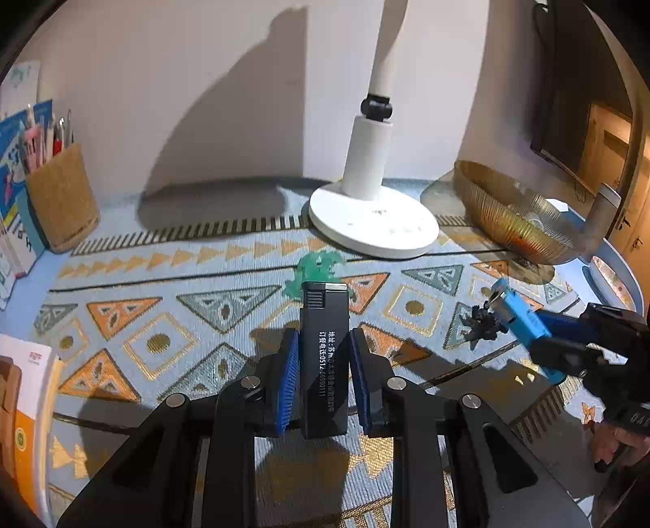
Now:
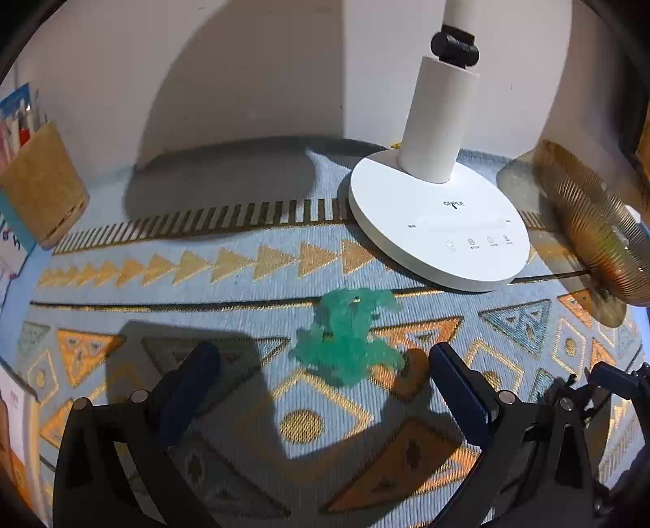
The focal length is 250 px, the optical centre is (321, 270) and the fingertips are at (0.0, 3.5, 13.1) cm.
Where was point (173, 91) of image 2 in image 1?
[182, 137]
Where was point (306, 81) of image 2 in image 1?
[277, 137]
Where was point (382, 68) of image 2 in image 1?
[330, 125]
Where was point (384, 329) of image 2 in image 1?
[338, 278]
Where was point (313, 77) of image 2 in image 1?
[282, 134]
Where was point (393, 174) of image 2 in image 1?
[338, 196]
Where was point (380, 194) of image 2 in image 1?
[329, 209]
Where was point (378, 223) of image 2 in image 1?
[328, 223]
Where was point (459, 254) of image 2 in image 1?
[382, 237]
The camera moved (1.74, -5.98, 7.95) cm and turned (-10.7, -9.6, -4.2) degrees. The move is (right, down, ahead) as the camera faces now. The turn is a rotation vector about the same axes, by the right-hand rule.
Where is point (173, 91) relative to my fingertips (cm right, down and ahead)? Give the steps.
In image 1: (182, 137)
Lens distortion: too large to triangulate
Estimated depth ≈ 16.0 cm
Right of the camera ≈ -14.2 cm
Down from the camera ≈ -17.2 cm
From the fingertips = (right, down, depth) − fingertips = (-14.2, -17.2, 16.0) − (0.0, 3.5, 13.1) = (-14.2, -20.7, 2.9) cm
Between the fingers? no
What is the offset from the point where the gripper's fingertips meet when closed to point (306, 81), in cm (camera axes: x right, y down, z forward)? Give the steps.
In image 1: (277, 137)
Lens distortion: too large to triangulate
Estimated depth ≈ 17.8 cm
Right of the camera ≈ -1.4 cm
Down from the camera ≈ -17.1 cm
From the fingertips = (right, down, depth) − fingertips = (-1.4, -17.1, 17.8) − (0.0, 3.5, 13.1) = (-1.4, -20.6, 4.7) cm
Between the fingers? no
